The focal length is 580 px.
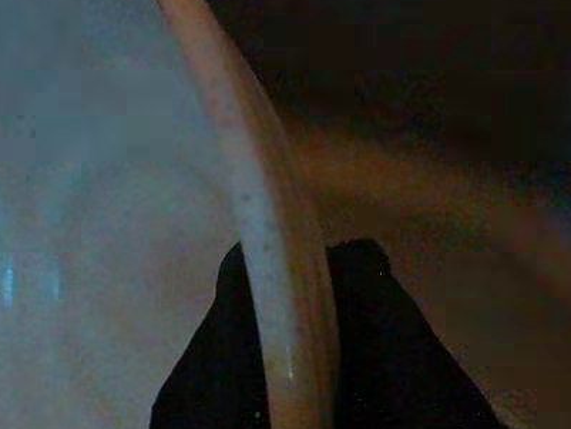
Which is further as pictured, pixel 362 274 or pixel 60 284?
pixel 60 284

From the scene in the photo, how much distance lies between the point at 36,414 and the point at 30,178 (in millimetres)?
61

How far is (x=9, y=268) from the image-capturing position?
0.15m

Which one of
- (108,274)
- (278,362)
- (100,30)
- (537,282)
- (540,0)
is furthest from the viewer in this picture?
(537,282)

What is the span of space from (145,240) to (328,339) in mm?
70

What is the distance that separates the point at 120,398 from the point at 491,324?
0.691ft

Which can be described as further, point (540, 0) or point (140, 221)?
point (540, 0)

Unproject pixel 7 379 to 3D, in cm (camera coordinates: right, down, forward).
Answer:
(-7.4, 4.4, 14.7)

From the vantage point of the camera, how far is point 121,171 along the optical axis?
12.4 centimetres

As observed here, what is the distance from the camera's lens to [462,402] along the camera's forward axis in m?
0.06

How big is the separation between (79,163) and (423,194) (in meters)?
0.21

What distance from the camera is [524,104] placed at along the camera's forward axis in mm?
267

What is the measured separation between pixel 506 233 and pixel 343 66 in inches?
4.77

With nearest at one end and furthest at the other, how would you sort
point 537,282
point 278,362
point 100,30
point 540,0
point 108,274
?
point 278,362 < point 100,30 < point 108,274 < point 540,0 < point 537,282

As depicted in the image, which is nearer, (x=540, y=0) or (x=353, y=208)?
(x=540, y=0)

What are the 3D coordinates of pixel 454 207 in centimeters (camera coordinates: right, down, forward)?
(8.9, -0.4, 30.3)

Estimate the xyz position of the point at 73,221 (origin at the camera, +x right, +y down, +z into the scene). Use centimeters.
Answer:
(-5.2, 0.2, 13.6)

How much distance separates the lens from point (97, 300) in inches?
5.35

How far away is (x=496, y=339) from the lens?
28.5cm

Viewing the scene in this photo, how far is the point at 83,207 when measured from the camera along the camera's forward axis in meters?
0.13

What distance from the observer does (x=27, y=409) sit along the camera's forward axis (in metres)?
0.14

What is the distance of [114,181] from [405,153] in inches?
8.08

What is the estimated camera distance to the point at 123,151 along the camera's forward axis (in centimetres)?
12.2
